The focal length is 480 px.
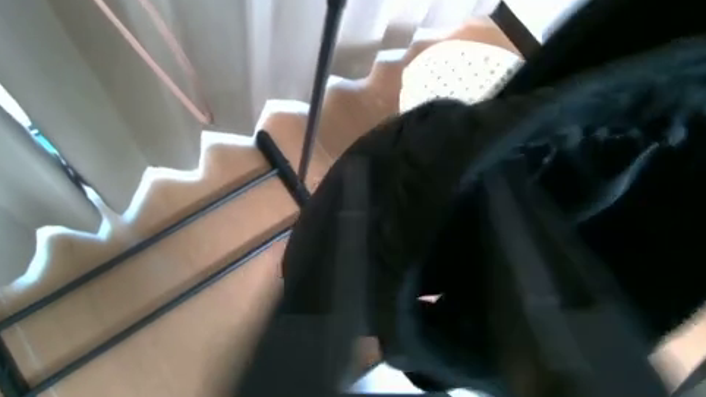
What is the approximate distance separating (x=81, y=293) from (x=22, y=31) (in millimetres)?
716

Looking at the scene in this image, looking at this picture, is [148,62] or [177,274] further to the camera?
[177,274]

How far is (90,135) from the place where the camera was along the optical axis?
0.95 metres

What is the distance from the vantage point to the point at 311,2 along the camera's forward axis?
105.4 centimetres

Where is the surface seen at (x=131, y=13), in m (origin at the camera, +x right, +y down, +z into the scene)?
(-0.331, -0.277, 0.736)

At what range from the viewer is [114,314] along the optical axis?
1192 millimetres

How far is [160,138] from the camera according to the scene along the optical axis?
111.7 cm

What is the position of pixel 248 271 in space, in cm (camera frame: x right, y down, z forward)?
(-26.9, 18.9, 127.8)

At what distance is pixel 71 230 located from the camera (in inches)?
49.01

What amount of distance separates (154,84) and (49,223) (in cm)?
50.1

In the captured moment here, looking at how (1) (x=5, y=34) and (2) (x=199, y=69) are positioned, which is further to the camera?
(2) (x=199, y=69)

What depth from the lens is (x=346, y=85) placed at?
1538 mm

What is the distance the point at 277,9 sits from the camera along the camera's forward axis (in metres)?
1.07

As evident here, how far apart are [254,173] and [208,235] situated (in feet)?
0.69

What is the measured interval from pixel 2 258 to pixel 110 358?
12.68 inches

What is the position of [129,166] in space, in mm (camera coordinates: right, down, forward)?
(-520, -77, 1162)

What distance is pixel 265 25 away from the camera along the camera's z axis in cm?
101.8

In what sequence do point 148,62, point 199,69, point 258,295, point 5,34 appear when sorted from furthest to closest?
point 258,295 > point 199,69 > point 148,62 > point 5,34

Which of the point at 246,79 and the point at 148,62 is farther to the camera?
the point at 246,79

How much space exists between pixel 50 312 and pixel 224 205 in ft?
1.52

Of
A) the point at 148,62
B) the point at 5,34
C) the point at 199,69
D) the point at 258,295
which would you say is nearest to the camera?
the point at 5,34

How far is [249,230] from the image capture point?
131.7cm

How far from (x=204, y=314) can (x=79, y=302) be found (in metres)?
0.28
